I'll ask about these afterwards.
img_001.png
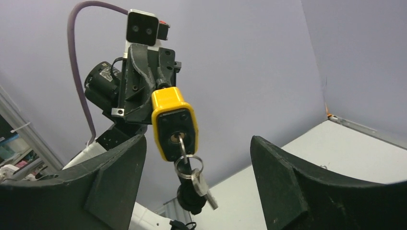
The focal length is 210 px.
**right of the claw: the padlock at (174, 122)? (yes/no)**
no

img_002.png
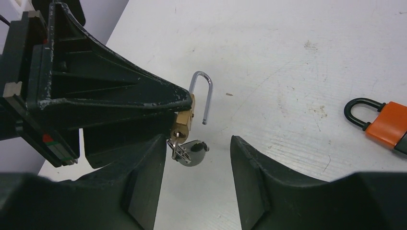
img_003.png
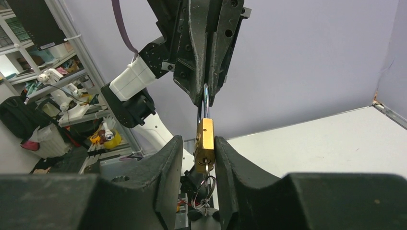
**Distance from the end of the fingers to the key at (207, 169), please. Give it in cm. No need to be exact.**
2

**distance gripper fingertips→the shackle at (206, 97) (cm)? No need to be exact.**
4

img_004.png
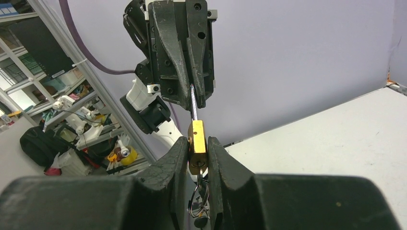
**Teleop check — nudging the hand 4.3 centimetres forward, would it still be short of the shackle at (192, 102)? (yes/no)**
no

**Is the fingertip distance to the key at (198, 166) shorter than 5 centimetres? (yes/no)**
yes

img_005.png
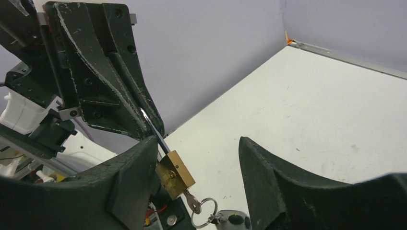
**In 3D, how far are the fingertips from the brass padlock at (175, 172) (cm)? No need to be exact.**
3

